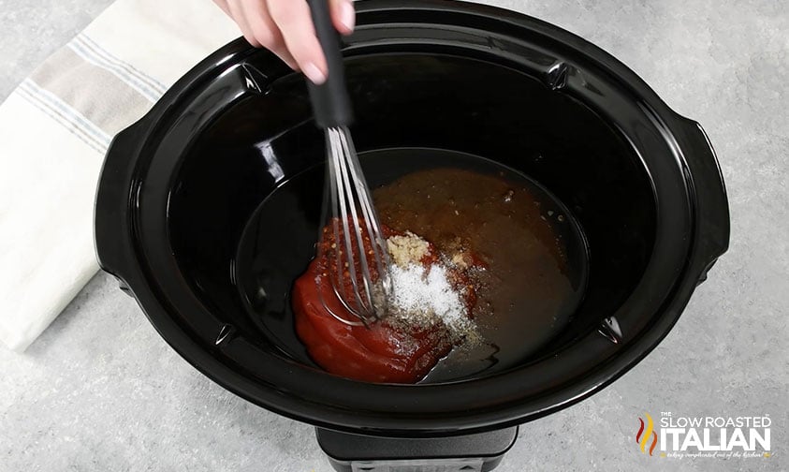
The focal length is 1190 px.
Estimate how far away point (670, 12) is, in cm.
98.2
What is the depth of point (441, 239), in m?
0.81
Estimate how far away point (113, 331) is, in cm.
83.7
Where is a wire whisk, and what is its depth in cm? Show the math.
Position in the image: (352, 235)
Edge pixels: (337, 126), (365, 325)
Size in pixels = √((365 - 337)² + (325 - 126)²) = 201 px
True size ≈ 12.9 cm
Depth = focal length · true size / size in pixels = 1190 · 12.9 / 201 = 76.4 cm
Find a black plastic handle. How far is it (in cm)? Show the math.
Position in the image: (707, 195)
Edge pixels: (692, 120), (705, 277)
Size in pixels = √((705 - 692)² + (277 - 120)²) = 158 px
True size ≈ 9.2 cm
Depth = focal length · true size / size in pixels = 1190 · 9.2 / 158 = 69.3 cm
